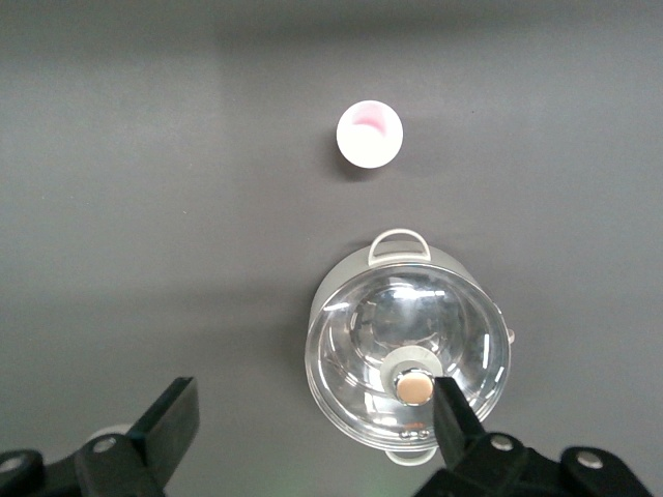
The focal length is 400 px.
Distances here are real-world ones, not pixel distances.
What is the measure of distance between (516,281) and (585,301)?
0.111 meters

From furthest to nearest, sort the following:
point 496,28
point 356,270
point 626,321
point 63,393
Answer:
point 63,393 → point 626,321 → point 496,28 → point 356,270

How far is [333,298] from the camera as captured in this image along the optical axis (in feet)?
1.536

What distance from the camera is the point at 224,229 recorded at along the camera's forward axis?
57.7 cm

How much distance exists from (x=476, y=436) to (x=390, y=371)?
1.098ft

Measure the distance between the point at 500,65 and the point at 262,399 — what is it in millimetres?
595

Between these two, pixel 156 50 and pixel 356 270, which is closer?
pixel 356 270

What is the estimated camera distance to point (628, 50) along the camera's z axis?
0.518 meters

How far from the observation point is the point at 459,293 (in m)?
0.485

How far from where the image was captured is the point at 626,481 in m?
0.089

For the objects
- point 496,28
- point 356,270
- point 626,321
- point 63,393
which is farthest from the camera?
point 63,393

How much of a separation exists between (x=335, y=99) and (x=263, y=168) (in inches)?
5.29

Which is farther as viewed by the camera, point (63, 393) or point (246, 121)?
point (63, 393)

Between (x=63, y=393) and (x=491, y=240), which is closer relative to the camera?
(x=491, y=240)

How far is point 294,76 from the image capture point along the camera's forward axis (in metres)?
0.533

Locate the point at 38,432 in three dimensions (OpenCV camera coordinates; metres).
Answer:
(-0.483, 0.298, 0.650)

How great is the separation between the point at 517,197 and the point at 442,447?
498 mm

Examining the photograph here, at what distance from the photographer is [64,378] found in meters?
0.631

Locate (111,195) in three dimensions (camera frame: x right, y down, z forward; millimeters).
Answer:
(-319, -79, 570)

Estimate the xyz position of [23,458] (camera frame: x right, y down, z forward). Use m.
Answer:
(-0.080, 0.054, 0.102)

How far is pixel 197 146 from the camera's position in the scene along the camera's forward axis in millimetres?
553

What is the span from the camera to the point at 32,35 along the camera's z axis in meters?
0.528

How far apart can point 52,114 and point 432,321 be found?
1.973ft
